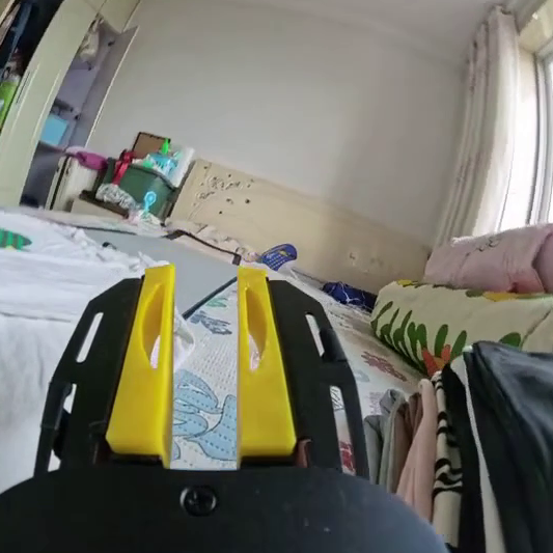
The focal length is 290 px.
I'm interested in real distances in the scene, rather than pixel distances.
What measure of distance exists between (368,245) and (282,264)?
3.225 feet

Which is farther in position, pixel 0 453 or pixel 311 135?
pixel 311 135

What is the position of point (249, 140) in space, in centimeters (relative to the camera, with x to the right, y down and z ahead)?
(-25.3, -154.5, 313.0)

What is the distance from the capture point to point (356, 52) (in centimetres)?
304.7

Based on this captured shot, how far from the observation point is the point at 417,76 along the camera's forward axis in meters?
3.046

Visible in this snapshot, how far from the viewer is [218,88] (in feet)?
10.147

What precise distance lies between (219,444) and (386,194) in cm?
330.5

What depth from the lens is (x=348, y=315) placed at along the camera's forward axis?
177.7cm

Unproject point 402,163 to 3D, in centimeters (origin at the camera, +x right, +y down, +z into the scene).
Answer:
(147.3, -124.5, 310.8)

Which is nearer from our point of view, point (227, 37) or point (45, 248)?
point (45, 248)

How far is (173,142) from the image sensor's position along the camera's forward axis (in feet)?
10.217

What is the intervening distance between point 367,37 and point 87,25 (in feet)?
11.938

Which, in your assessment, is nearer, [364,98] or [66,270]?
[66,270]

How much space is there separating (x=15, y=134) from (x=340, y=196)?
3.817 meters

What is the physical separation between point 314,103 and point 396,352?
292.9 centimetres

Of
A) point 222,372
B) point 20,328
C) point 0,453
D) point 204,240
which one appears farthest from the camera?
point 204,240

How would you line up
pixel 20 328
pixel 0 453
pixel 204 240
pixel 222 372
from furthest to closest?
pixel 204 240
pixel 222 372
pixel 20 328
pixel 0 453

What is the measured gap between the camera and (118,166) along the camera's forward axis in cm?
262.4

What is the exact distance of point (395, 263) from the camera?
3113mm

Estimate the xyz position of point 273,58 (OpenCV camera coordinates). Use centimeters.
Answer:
(10.8, -267.0, 307.0)

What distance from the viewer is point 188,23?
3.018 m

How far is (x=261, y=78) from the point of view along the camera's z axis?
3088 mm

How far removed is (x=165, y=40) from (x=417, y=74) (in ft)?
10.941
